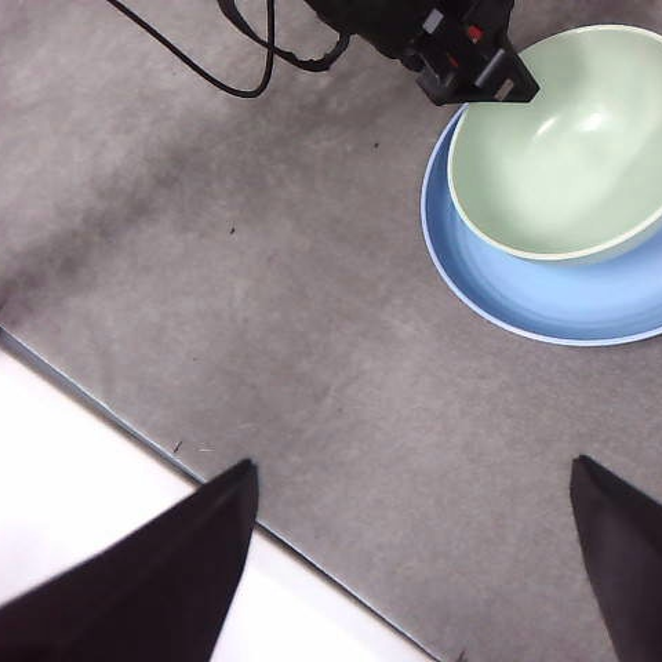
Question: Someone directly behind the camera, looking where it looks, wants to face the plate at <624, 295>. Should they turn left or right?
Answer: right

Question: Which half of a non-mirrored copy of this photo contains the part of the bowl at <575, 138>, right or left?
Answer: right

